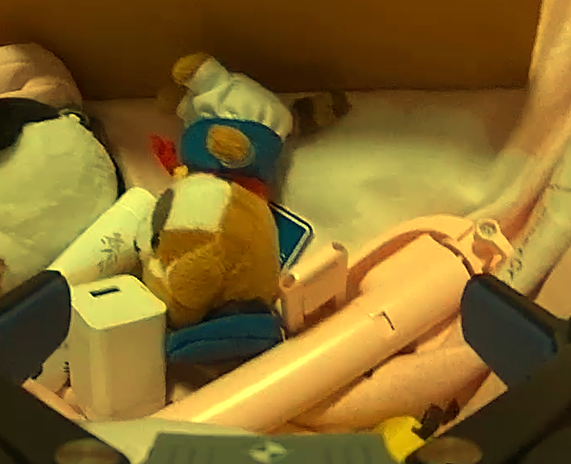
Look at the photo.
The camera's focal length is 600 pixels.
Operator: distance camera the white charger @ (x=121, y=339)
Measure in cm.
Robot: That's 22.8 cm.
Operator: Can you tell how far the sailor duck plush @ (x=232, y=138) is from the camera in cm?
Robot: 25.0 cm, roughly.
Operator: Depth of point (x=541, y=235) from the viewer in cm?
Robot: Looks like 22.6 cm.
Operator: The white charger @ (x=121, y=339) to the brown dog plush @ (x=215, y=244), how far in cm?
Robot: Close to 5.2 cm.
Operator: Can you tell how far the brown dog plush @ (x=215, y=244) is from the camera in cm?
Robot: The camera is 22.9 cm from the brown dog plush @ (x=215, y=244).
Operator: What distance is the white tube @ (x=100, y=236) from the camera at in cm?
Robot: It's 26.2 cm away.
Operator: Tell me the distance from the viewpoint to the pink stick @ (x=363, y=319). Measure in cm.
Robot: I'd estimate 24.1 cm.
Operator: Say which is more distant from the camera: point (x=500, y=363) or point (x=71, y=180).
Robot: Point (x=71, y=180) sits farther back.
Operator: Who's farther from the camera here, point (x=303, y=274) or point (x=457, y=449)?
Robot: The farther one is point (x=303, y=274).
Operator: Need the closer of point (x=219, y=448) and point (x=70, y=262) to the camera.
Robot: Point (x=219, y=448), I think.
